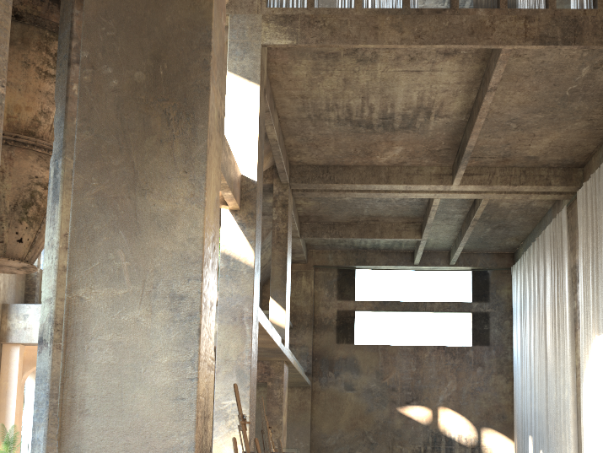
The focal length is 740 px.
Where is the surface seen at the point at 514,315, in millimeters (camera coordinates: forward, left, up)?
(28042, -8180, -3384)

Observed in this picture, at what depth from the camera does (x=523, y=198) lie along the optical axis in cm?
2167

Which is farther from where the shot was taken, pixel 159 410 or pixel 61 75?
pixel 61 75

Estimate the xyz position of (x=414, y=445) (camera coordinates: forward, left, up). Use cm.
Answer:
(2787, -440, -849)

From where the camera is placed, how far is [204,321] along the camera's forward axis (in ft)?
19.6

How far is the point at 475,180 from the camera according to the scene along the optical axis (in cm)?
2085

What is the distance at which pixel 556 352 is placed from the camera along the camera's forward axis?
71.3 feet

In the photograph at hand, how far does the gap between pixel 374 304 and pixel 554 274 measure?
28.8 feet

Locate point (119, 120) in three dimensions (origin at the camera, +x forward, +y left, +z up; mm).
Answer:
(6382, 1480, 843)

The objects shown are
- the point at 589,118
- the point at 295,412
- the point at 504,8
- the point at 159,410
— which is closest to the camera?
the point at 159,410

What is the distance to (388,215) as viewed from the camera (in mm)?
25421

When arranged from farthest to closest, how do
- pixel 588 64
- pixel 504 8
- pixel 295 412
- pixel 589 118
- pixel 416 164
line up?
pixel 295 412, pixel 416 164, pixel 589 118, pixel 588 64, pixel 504 8

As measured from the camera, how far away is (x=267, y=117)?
56.5ft

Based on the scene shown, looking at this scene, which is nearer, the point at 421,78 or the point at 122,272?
the point at 122,272

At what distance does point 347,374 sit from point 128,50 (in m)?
23.7

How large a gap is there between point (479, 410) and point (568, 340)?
8.59m

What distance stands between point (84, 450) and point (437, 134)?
1488 centimetres

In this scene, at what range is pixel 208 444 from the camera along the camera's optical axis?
19.8 ft

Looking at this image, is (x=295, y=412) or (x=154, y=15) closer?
(x=154, y=15)

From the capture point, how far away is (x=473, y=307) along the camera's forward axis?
96.1ft

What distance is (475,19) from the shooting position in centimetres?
1406

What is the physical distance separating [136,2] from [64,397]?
3328 millimetres

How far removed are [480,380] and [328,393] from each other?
604 cm
